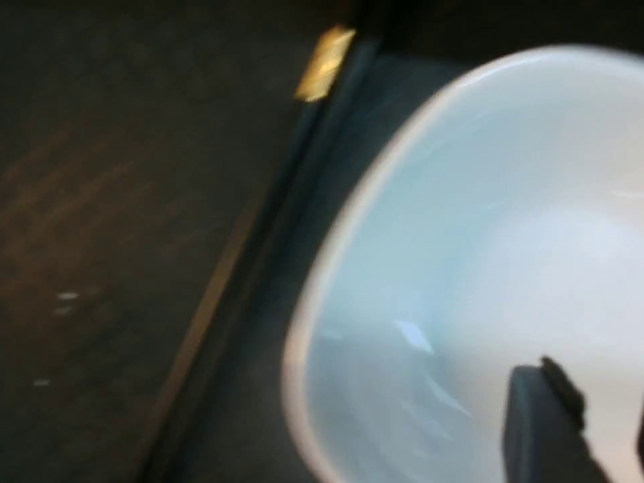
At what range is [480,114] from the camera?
0.522 ft

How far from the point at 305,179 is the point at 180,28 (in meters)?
0.06

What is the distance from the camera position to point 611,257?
0.16 metres

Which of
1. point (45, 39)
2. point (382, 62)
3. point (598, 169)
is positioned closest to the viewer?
point (598, 169)

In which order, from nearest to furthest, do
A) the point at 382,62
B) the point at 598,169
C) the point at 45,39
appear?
the point at 598,169, the point at 382,62, the point at 45,39

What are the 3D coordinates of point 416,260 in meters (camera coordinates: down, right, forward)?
(0.006, 0.027, 0.174)

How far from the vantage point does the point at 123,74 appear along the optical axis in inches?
7.88

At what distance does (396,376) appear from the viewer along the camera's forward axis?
17.6 centimetres

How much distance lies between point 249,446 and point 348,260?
6.6cm

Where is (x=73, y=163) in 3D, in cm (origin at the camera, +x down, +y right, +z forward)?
(-2.5, -8.0, 20.5)

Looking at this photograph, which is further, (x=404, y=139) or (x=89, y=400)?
(x=89, y=400)

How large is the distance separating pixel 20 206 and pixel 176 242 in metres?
0.06

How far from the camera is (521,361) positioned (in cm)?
16.5

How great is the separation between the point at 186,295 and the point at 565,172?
0.389 feet

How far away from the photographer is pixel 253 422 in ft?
0.62

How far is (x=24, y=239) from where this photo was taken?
0.21 meters

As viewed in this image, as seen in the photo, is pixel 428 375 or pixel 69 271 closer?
pixel 428 375

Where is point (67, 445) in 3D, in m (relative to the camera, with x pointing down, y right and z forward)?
(0.066, -0.082, 0.204)

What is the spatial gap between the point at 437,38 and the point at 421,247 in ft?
0.20

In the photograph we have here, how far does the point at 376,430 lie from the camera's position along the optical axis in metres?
0.18

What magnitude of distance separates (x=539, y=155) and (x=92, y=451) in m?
0.17

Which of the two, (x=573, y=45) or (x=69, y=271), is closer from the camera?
(x=573, y=45)

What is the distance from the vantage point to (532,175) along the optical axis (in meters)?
0.16
